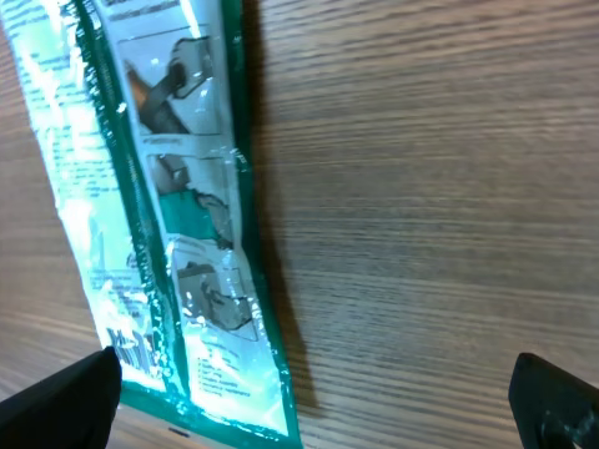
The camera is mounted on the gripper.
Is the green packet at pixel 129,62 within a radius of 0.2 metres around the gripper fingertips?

yes

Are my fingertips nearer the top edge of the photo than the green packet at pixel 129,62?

no

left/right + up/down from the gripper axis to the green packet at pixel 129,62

0.077 metres to the left, 0.063 metres up

